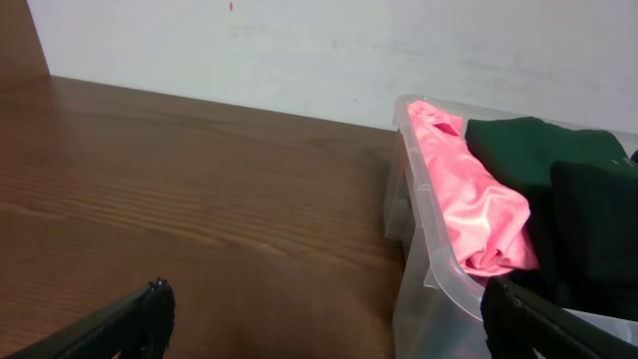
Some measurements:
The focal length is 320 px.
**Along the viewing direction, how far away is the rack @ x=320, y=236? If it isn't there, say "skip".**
skip

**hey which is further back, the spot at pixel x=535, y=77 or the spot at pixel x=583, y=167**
The spot at pixel x=535, y=77

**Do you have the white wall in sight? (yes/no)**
Yes

